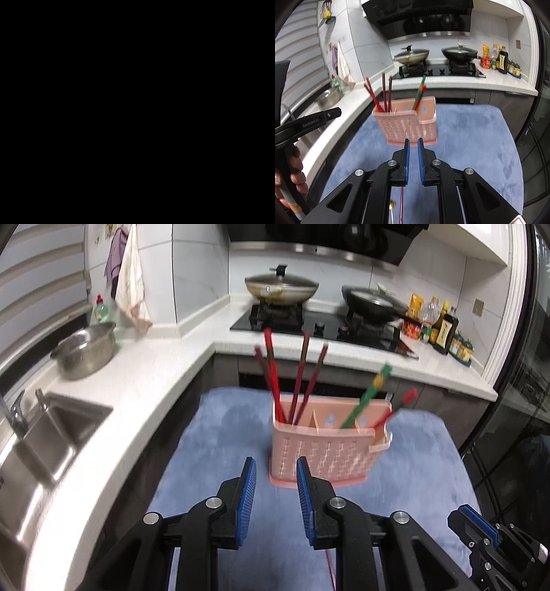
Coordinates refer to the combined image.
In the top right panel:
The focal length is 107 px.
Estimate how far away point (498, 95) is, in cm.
56.6
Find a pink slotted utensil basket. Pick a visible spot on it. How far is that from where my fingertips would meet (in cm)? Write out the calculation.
Where the fingertips would meet: at (414, 145), depth ≈ 12.9 cm
Pink slotted utensil basket: at (407, 124), depth ≈ 30.5 cm
Ahead = object depth − fingertip depth = 30.5 − 12.9 = 17.6 cm
Right of the fingertips ≈ -1.7 cm
Down from the fingertips ≈ -1.2 cm
Distance = √(ahead² + right² + down²) = √(17.6² + (-1.7)² + (-1.2)²) = 17.7 cm
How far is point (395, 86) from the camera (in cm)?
73.0
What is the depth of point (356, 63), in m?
0.678
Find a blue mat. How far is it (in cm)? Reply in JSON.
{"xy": [472, 138], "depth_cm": 33.8}
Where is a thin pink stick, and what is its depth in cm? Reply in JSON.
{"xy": [401, 203], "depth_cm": 21.5}
